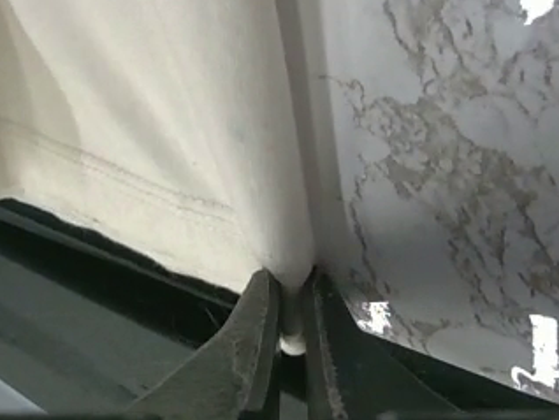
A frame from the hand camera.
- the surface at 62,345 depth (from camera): 289 millimetres
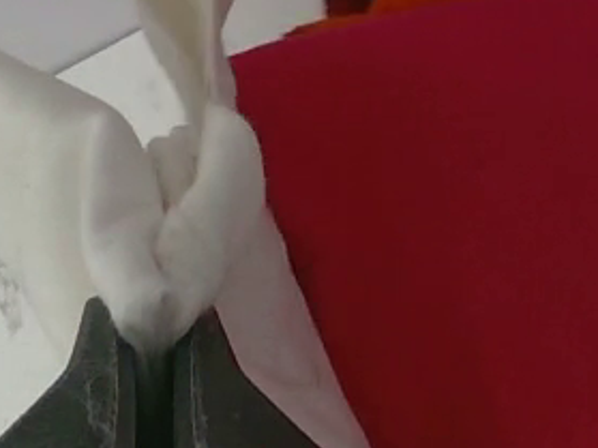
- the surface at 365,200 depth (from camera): 285 millimetres
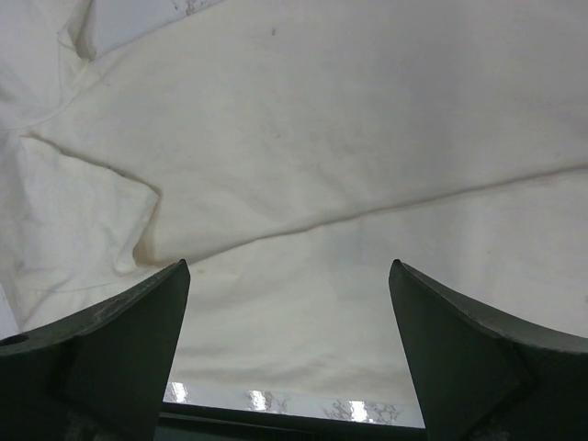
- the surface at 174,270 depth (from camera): 134 millimetres
